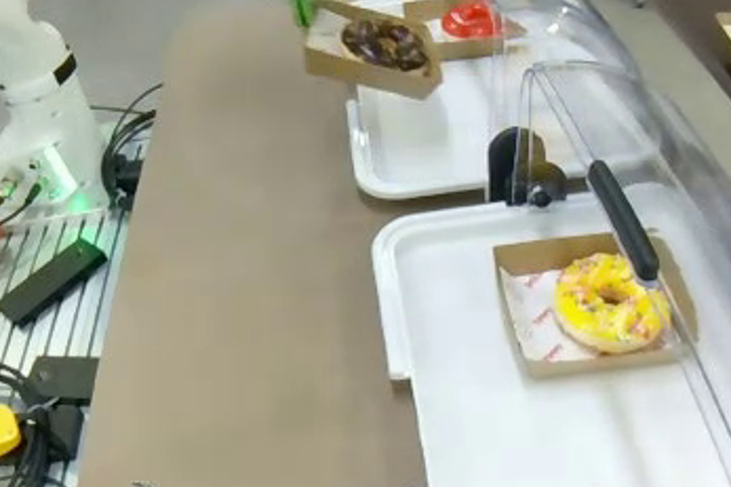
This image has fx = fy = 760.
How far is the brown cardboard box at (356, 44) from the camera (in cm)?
76.6
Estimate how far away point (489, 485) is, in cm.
50.9
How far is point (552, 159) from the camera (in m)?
0.717
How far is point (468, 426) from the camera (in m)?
0.546
